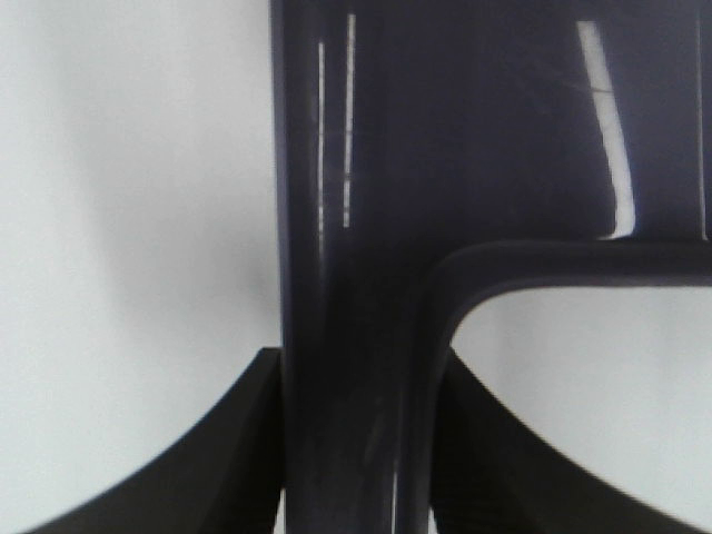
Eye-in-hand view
I want the one farther from the camera, point (189, 175) or point (533, 504).
point (189, 175)
How far from the camera would you say point (169, 135) is?
6.2 inches
Between point (269, 456) and point (584, 460), which is nearer the lens?
point (269, 456)
What depth would a depth sensor at the camera report for point (482, 387)?
3.9 inches
Estimate depth: point (559, 485).
2.7 inches
I need the actual distance from point (169, 135) to point (269, 456), not the on-screen one.
4.0 inches
